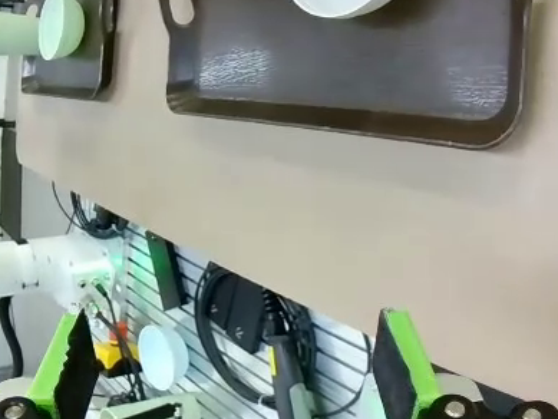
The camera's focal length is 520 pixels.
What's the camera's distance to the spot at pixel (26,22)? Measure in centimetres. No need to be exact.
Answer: ~79 centimetres
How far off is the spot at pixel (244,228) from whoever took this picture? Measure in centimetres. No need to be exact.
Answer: ~52 centimetres
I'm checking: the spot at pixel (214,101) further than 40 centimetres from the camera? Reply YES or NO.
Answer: YES
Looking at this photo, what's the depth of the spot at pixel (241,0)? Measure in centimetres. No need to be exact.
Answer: ~49 centimetres
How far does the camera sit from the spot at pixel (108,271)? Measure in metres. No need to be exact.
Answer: ~1.01 metres
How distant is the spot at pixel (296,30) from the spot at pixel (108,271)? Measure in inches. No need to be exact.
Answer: ~29 inches
